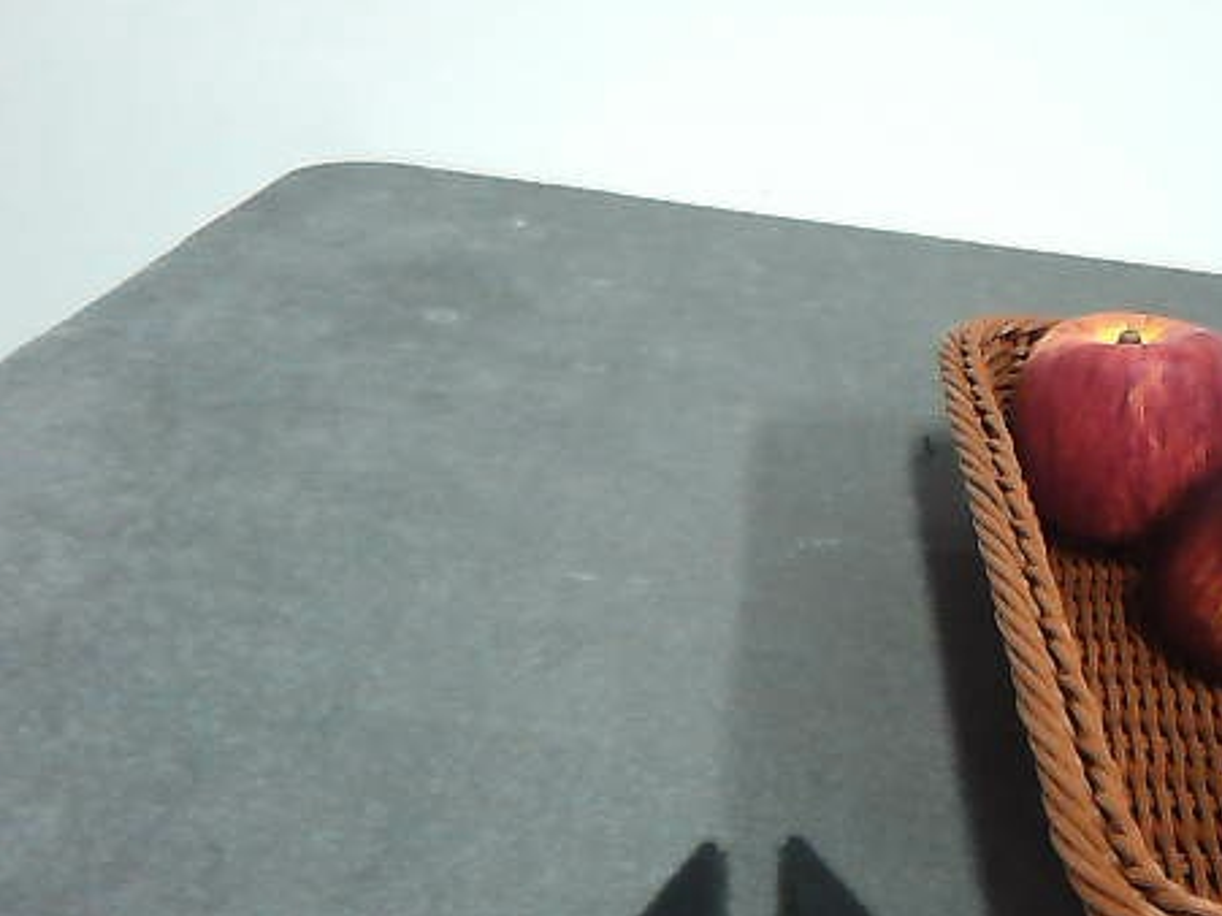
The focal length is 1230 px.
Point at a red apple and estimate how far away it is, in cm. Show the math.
Position in the image: (1128, 397)
Edge pixels: (1125, 313), (1125, 540)
Size in pixels = 540 - 313 = 227 px
Physical size ~ 7.2 cm
Depth = focal length * physical size / size in pixels = 1230 * 7.2 / 227 = 39.0 cm
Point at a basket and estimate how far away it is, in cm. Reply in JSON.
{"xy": [1201, 798], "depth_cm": 30.3}
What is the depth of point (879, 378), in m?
0.527
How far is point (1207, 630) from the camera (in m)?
0.329
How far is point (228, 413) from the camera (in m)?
0.433
